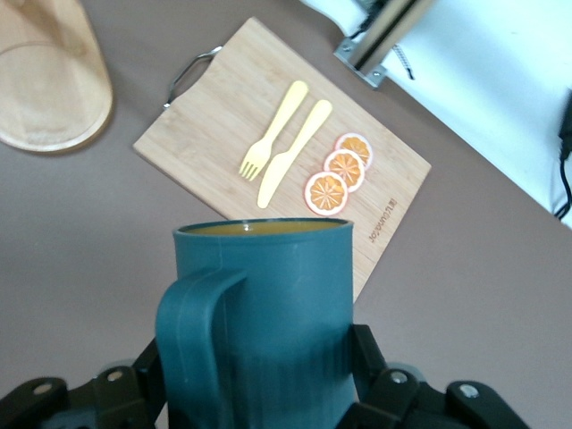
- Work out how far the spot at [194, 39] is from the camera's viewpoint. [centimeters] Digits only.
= 45.0
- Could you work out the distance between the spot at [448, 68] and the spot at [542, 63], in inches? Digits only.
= 8.6
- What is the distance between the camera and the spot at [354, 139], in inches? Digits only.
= 18.5
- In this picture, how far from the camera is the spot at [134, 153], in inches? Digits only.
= 16.1
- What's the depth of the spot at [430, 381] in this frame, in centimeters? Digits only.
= 46.7
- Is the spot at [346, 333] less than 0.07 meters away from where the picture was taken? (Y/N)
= N
